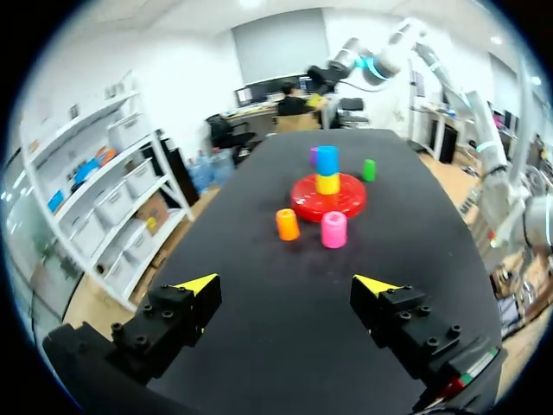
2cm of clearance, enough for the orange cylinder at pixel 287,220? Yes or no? No
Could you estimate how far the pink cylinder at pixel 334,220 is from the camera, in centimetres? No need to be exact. 30cm
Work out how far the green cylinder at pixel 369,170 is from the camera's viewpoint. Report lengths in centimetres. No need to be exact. 43cm
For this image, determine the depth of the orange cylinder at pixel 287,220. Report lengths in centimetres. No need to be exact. 32cm
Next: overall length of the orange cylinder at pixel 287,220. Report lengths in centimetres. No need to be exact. 6cm
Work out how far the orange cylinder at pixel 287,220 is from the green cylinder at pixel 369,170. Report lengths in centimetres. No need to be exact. 27cm
